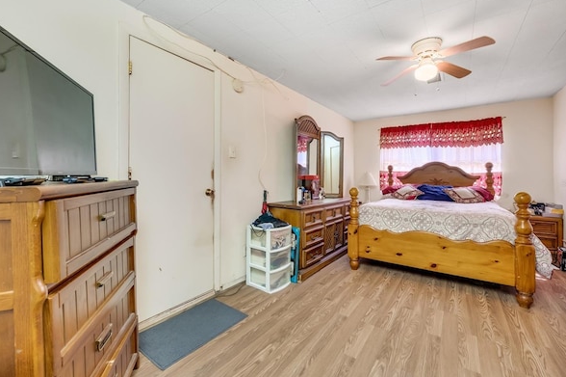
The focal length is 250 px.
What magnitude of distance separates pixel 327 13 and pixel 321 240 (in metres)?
2.31

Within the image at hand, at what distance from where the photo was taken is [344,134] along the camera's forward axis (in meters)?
4.64

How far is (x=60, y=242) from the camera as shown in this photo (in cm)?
70

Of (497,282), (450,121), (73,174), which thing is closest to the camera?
(73,174)

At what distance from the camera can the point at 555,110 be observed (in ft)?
10.7

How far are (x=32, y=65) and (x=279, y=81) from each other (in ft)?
7.92

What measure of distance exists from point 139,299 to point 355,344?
1551mm

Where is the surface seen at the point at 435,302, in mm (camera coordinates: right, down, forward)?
(1356, 1003, 2177)

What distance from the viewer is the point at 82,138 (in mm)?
1228

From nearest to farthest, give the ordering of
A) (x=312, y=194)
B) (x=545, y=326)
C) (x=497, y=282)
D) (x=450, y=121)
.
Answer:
(x=545, y=326), (x=497, y=282), (x=312, y=194), (x=450, y=121)

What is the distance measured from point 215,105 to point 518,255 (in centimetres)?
302

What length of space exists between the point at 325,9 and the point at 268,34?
1.75 ft

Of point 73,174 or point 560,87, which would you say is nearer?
point 73,174

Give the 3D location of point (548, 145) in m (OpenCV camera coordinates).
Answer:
(3.79, -0.62, 3.42)

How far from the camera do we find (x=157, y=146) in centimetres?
189

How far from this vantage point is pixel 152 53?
1.85 metres

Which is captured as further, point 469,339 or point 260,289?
point 260,289

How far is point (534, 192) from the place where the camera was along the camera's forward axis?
3.54 metres

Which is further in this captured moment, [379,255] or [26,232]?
[379,255]

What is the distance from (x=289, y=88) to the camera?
3.19 meters

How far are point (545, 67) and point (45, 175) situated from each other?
13.5 ft

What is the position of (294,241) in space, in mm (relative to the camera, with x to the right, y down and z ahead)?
(124, 567, 2666)

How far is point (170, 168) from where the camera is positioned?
1.97 meters
